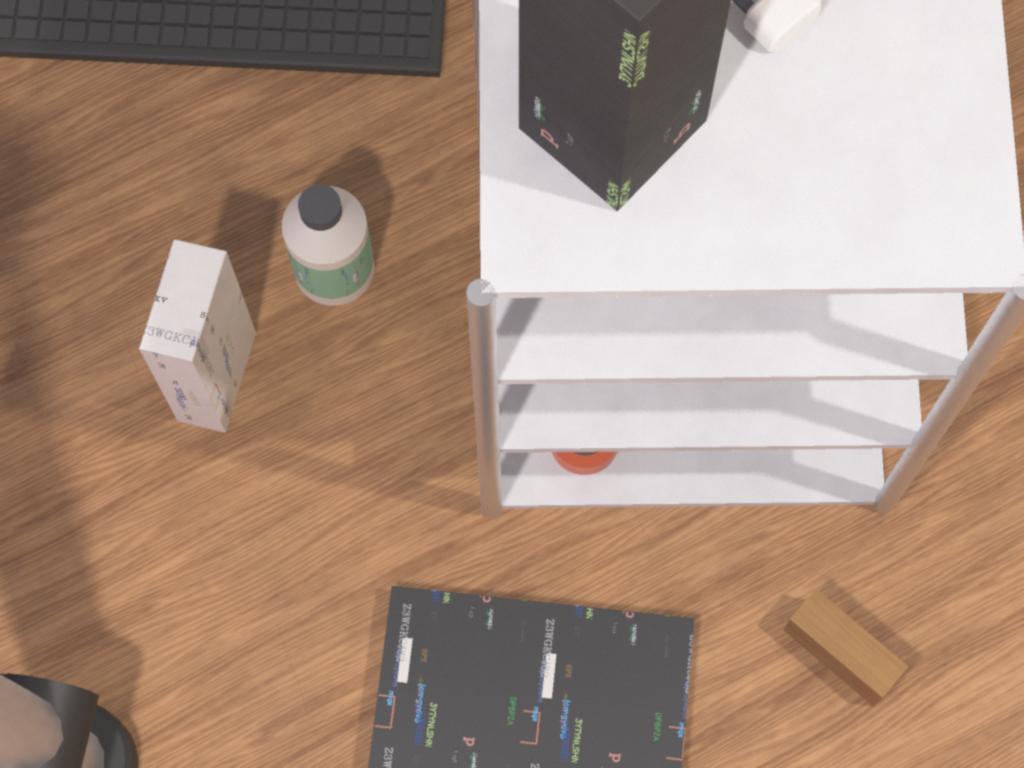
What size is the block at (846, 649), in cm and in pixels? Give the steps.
Physical span ≈ 8.1 cm
Edge pixels: (799, 609), (891, 686)
Span in the image = √((891 − 799)² + (686 − 609)²) = 120 px
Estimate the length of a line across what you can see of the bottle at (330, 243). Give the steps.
Physical span ≈ 5.9 cm
Edge pixels: (288, 254), (368, 234)
Span in the image = √((368 − 288)² + (254 − 234)²) = 82 px
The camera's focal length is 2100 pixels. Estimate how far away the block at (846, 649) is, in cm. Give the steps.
Depth = focal length × physical span ÷ span in the image = 2100 × 8.1 ÷ 120 = 141.8 cm
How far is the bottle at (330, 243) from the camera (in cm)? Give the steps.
Depth = focal length × physical span ÷ span in the image = 2100 × 5.9 ÷ 82 = 151.1 cm
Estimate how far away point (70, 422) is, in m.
1.547
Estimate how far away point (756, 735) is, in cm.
147.6
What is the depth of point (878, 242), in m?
1.103
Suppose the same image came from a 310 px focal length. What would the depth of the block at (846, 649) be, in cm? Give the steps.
Depth = focal length × physical span ÷ span in the image = 310 × 8.1 ÷ 120 = 20.9 cm
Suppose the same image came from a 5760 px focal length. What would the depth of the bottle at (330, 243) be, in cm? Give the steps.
Depth = focal length × physical span ÷ span in the image = 5760 × 5.9 ÷ 82 = 414.4 cm
